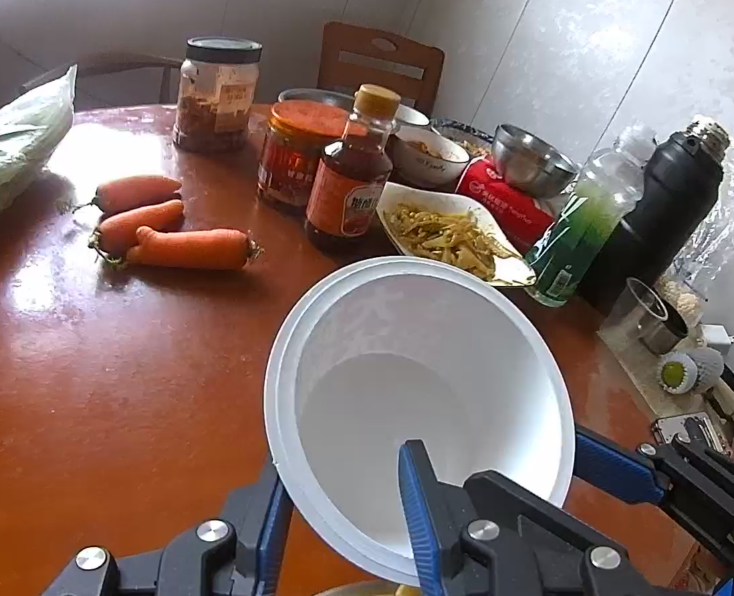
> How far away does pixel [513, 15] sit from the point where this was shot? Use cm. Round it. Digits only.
92
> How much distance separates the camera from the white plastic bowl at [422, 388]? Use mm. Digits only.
168
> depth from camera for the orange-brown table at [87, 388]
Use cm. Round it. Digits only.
21
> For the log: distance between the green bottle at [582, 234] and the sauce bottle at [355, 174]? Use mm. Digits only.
237
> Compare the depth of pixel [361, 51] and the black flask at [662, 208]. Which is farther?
pixel [361, 51]
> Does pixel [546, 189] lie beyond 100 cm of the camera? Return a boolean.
False
